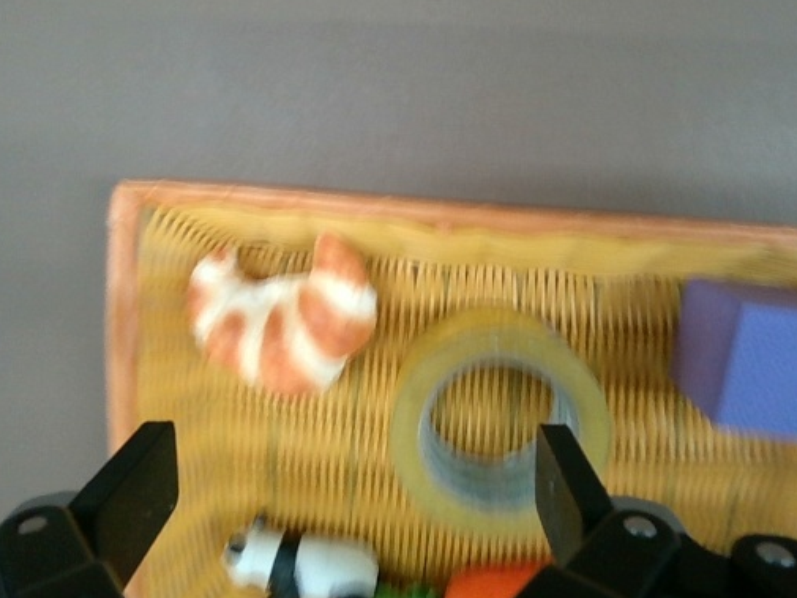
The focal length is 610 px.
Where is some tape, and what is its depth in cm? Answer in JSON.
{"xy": [475, 494], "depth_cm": 32.9}
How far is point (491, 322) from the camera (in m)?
0.337
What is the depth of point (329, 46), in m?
0.343
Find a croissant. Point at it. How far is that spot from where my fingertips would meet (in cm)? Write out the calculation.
Where the fingertips would meet: pixel (356, 460), depth ≈ 16.4 cm
Croissant: pixel (286, 332), depth ≈ 31.0 cm
Ahead = object depth - fingertip depth = 31.0 - 16.4 = 14.6 cm
Right of the fingertips ≈ -4.5 cm
Down from the fingertips ≈ -1.0 cm
Distance = √(ahead² + right² + down²) = √(14.6² + (-4.5)² + (-1.0)²) = 15.3 cm
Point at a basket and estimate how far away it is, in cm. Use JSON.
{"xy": [602, 276], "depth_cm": 33.9}
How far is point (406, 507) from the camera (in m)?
0.365
